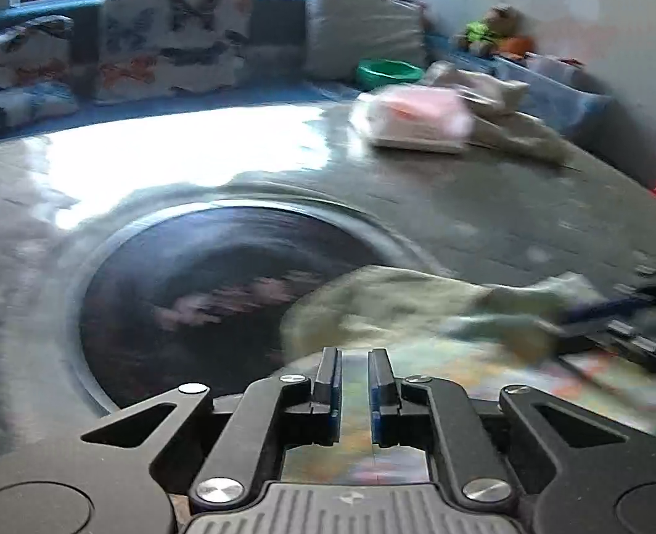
The spot at (184, 454) sits 7.7 cm from the camera.
Measured in 3D, the distance from the spot at (196, 217) to the spot at (390, 118) is 26.5 cm.
The z-distance from the camera to the spot at (219, 522) is 5.5 cm.
